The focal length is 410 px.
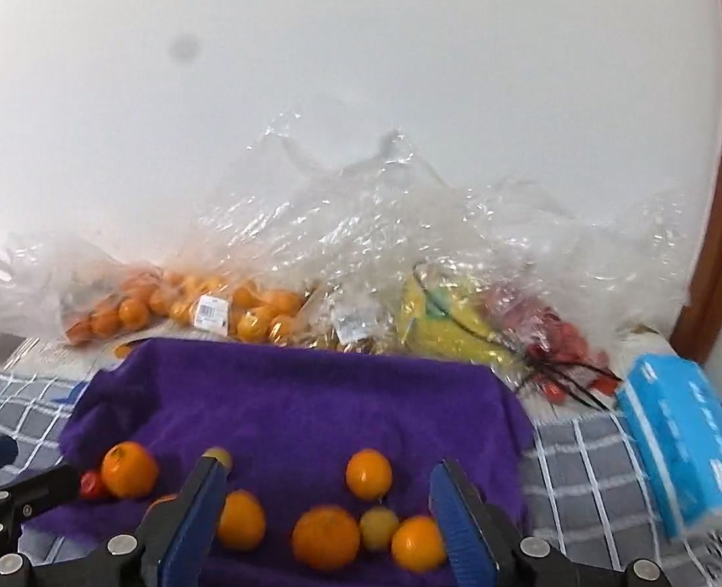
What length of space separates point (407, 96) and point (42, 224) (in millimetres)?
545

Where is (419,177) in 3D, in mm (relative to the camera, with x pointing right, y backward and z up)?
(63, -423, 126)

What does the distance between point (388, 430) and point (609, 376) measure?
0.234 meters

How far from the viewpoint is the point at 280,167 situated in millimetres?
373

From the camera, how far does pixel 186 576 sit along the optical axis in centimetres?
6.0

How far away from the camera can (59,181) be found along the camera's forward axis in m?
0.450

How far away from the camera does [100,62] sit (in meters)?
0.374

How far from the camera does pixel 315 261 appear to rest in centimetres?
42.8

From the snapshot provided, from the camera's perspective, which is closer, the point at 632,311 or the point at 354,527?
the point at 354,527

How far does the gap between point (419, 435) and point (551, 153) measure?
1.112 ft

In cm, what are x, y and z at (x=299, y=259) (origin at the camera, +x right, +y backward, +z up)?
(-6.4, -42.9, 3.7)

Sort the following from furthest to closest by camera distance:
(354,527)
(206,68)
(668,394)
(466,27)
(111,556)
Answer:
(206,68) → (466,27) → (668,394) → (354,527) → (111,556)

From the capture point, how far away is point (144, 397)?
12.77 inches

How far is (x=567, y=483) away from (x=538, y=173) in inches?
12.84

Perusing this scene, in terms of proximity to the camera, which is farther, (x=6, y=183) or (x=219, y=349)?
(x=6, y=183)

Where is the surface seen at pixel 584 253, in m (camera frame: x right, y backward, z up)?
(0.256, -0.418, 0.055)

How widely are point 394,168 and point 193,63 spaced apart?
0.259m

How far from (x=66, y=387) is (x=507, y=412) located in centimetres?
43.3

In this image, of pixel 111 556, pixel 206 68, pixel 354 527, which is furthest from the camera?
pixel 206 68

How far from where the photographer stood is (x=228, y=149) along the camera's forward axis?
0.433m

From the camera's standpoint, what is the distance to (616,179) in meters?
0.410

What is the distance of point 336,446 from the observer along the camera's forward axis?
301 mm

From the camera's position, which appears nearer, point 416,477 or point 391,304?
point 416,477
